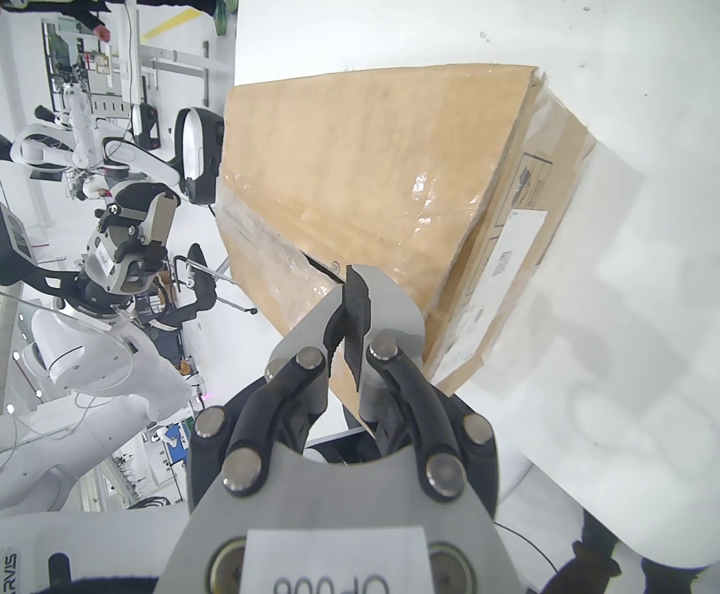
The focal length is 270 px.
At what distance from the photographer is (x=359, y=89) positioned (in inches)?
5.72

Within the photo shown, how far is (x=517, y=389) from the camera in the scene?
0.911ft

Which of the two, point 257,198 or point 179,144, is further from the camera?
point 179,144

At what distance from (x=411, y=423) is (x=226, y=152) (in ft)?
1.104

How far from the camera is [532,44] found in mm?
199

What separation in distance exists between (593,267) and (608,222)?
3.7 cm

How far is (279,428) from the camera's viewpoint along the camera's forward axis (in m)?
0.070

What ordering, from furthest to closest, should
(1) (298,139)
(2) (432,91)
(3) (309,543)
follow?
(1) (298,139), (2) (432,91), (3) (309,543)

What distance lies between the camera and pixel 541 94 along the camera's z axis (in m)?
0.092

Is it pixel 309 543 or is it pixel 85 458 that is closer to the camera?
pixel 309 543

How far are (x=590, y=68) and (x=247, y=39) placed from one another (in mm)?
623

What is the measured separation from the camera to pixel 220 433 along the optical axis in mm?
67

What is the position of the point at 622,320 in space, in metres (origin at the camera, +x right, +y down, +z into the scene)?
(0.217, 0.024, 0.200)

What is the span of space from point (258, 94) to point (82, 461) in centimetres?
63.3

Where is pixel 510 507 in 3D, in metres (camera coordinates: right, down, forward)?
(0.607, 0.818, 0.960)

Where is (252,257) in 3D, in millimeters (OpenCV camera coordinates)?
(-105, -34, 290)

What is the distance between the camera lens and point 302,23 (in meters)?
0.394

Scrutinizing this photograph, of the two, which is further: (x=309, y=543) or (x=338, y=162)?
(x=338, y=162)

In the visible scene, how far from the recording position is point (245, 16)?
0.507m

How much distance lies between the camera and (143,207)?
27.1cm

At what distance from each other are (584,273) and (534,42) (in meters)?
0.194

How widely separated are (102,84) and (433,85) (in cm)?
473.2

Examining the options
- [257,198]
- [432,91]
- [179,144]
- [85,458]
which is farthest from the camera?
[179,144]
